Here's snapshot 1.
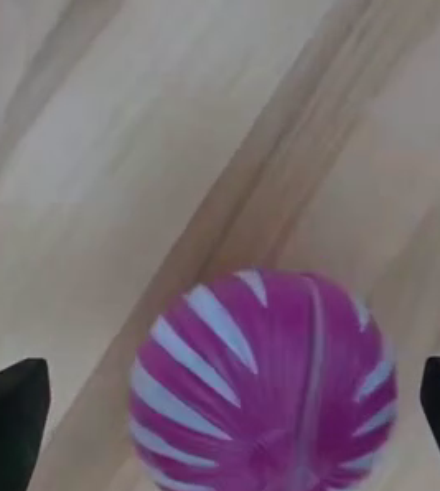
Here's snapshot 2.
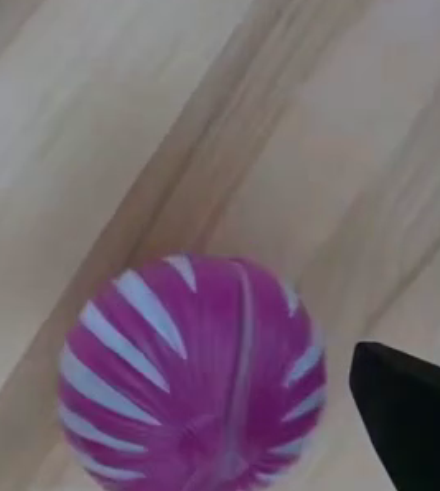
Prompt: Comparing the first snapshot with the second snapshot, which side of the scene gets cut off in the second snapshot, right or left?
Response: left

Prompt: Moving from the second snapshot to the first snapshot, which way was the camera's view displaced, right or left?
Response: left

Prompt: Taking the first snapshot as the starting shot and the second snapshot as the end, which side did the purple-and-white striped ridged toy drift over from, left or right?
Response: right

